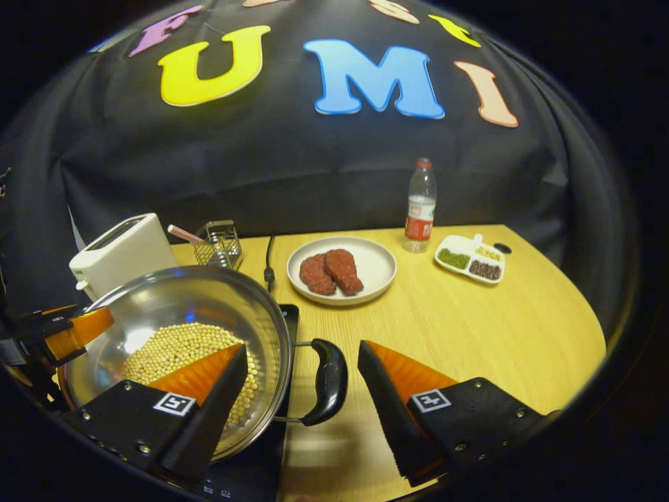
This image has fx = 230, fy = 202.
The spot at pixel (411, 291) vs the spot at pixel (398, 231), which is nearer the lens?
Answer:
When the spot at pixel (411, 291) and the spot at pixel (398, 231) are compared by distance to the camera, the closer is the spot at pixel (411, 291).
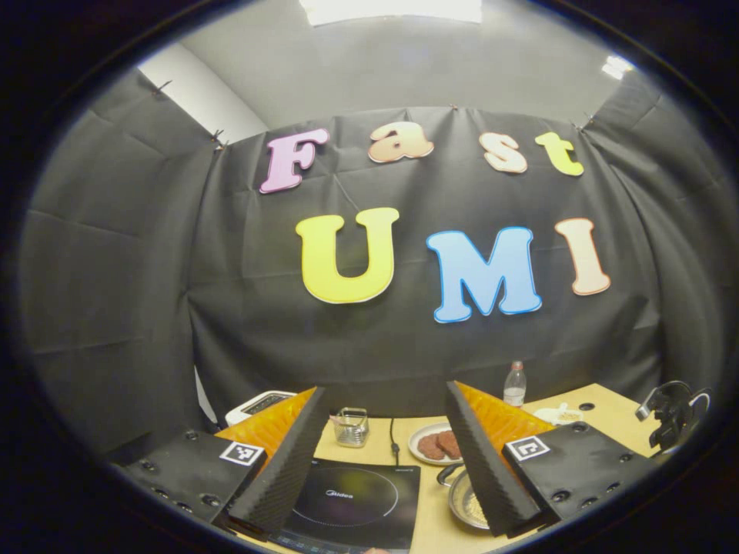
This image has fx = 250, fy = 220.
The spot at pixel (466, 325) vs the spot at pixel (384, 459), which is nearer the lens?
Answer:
When the spot at pixel (466, 325) and the spot at pixel (384, 459) are compared by distance to the camera, the closer is the spot at pixel (384, 459).
